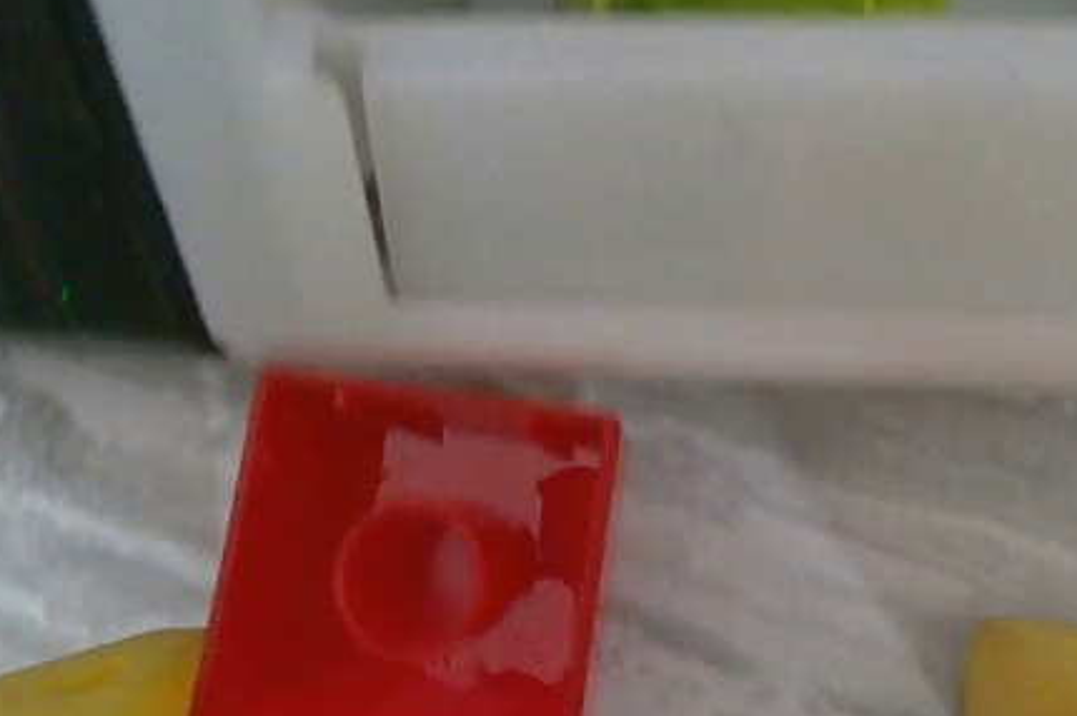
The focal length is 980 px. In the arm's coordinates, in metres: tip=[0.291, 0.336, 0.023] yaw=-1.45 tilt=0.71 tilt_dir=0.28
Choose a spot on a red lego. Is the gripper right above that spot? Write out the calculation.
Red lego: pixel (409, 619)
Spot straight below the gripper: (598, 671)
Offset right in the picture ≈ -0.013 m
Offset up in the picture ≈ 0.006 m
Picture right, in the arm's axes = (cos(yaw), sin(yaw)) = (cos(-1.45), sin(-1.45)) = (0.121, -0.993)
Picture up, in the arm's axes = (-sin(yaw), cos(yaw)) = (0.993, 0.121)
Move = offset right × picture right + offset up × picture up = -0.013 × (0.121, -0.993) + 0.006 × (0.993, 0.121) = (0.004, 0.014) m
New position = tip + move = (0.291, 0.336) + (0.004, 0.014) = (0.295, 0.350) m
Length of the move = √(0.004² + 0.014²) = 0.015 m
Lined up (within 0.02 m)? 0.015 < 0.02, so yes
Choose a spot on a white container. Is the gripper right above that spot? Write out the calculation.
White container: pixel (837, 201)
Spot straight below the gripper: (598, 671)
Offset right in the picture ≈ 0.021 m
Offset up in the picture ≈ 0.035 m
Picture right, in the arm's axes = (cos(yaw), sin(yaw)) = (cos(-1.45), sin(-1.45)) = (0.121, -0.993)
Picture up, in the arm's axes = (-sin(yaw), cos(yaw)) = (0.993, 0.121)
Move = offset right × picture right + offset up × picture up = 0.021 × (0.121, -0.993) + 0.035 × (0.993, 0.121) = (0.037, -0.017) m
New position = tip + move = (0.291, 0.336) + (0.037, -0.017) = (0.328, 0.319) m
Length of the move = √(0.037² + (-0.017)²) = 0.041 m
Lined up (within 0.02 m)? 0.041 ≥ 0.02, so no
